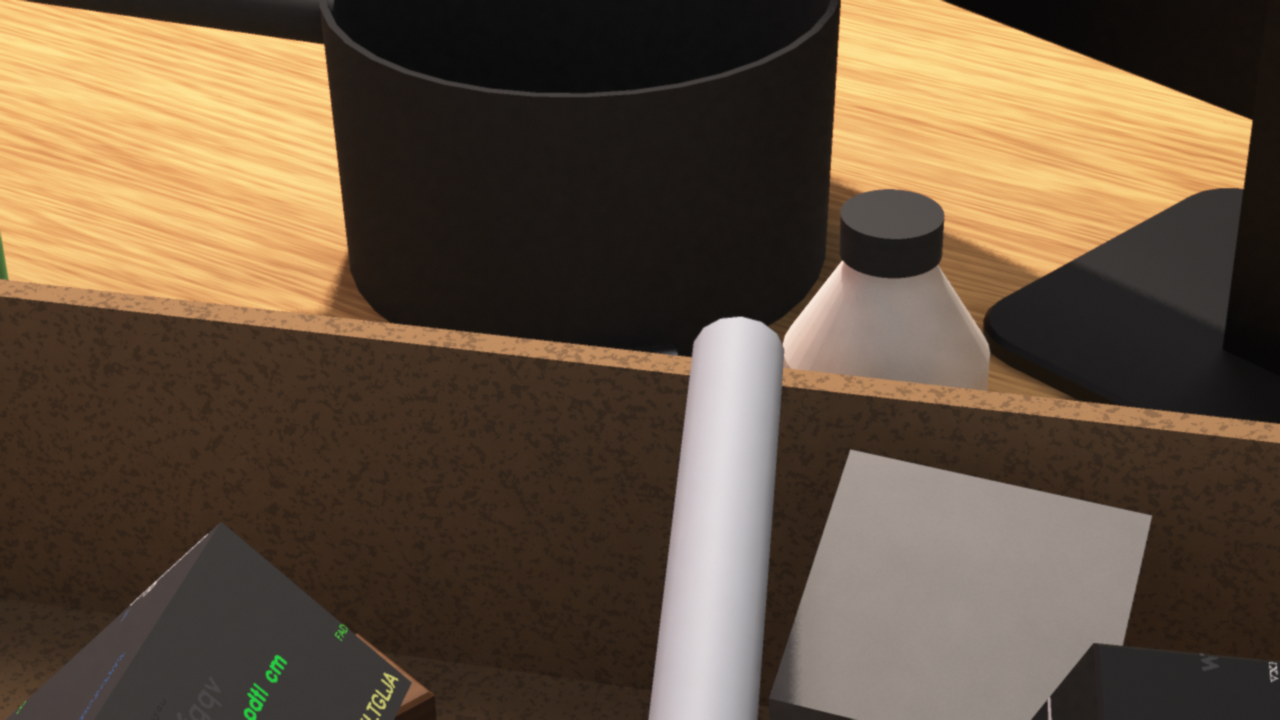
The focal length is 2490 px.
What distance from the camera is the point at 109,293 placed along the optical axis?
2.455 ft

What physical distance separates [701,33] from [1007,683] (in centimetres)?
48.9

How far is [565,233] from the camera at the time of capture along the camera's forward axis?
900 mm

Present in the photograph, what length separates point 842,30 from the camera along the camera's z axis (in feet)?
3.90

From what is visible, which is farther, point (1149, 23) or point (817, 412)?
point (1149, 23)

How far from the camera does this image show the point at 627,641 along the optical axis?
0.76 meters

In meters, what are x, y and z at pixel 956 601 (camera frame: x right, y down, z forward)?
(0.081, 0.062, 0.640)

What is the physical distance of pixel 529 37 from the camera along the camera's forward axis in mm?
1066

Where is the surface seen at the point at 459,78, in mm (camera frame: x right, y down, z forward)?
(-77, -120, 1060)

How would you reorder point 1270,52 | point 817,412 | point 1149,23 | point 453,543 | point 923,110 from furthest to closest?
point 923,110, point 1149,23, point 1270,52, point 453,543, point 817,412

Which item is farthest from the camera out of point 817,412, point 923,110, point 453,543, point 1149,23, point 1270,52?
point 923,110

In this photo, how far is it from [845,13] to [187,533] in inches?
21.13

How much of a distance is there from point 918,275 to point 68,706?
281mm

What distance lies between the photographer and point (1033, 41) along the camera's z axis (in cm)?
117.5

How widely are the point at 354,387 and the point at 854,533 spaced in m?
0.17

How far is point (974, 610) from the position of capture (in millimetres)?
638

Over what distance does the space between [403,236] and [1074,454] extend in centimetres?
32.7

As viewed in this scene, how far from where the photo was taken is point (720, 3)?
104.3 cm

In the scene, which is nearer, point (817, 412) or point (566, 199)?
point (817, 412)

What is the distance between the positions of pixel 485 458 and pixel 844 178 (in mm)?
365

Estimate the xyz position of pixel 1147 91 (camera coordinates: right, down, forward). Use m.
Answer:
(0.230, -0.122, 1.128)

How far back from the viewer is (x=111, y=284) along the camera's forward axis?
0.99 metres

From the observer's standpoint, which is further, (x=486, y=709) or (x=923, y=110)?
(x=923, y=110)
